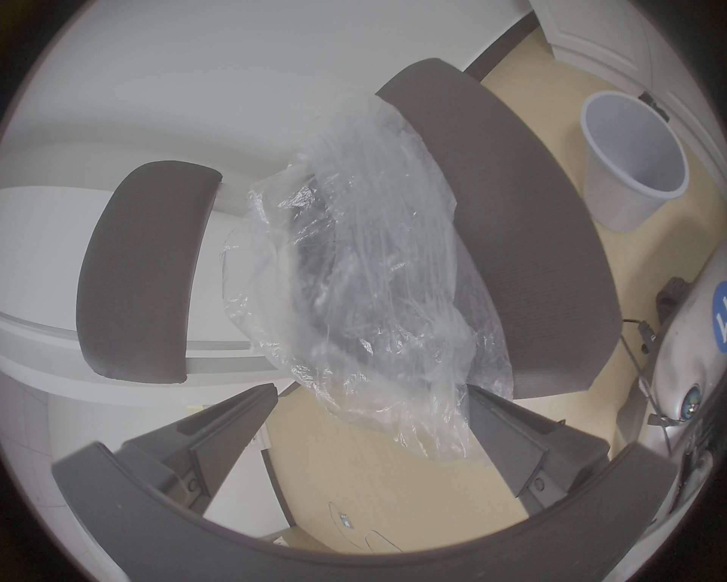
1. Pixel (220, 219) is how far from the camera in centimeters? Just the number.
34.7
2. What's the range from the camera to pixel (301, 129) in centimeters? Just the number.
47.1
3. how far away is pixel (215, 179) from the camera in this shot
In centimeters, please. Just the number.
29.1
